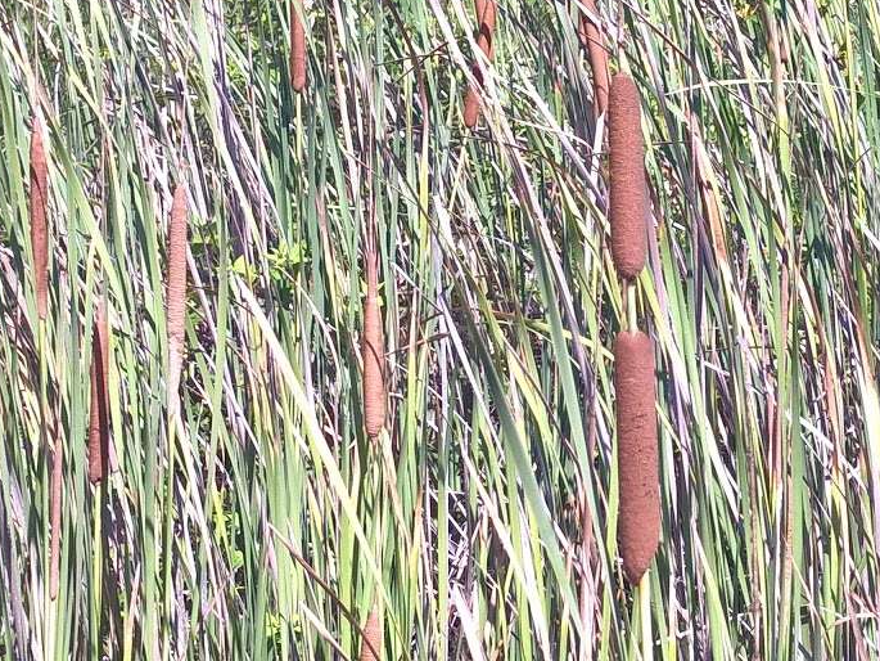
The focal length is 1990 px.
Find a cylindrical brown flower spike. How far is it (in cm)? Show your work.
Location: (637, 452)
Edges: (632, 333), (637, 584)
Size in the image = √((637 - 632)² + (584 - 333)²) = 251 px
True size ≈ 16.0 cm
Distance from the camera = focal length · true size / size in the image = 1990 · 16.0 / 251 = 126.9 cm
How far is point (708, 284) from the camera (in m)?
1.750
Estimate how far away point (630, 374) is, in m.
1.263
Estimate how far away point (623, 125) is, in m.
1.283
